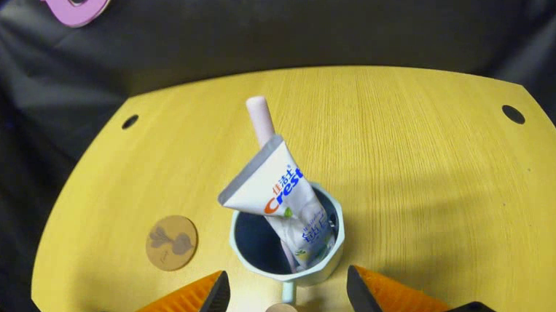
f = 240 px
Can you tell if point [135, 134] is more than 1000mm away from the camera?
No
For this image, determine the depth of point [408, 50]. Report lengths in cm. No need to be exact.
38cm
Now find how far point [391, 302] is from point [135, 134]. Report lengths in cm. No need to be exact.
57cm
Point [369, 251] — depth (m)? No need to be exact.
0.20m
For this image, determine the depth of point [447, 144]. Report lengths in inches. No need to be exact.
11in
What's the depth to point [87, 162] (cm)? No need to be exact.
46cm
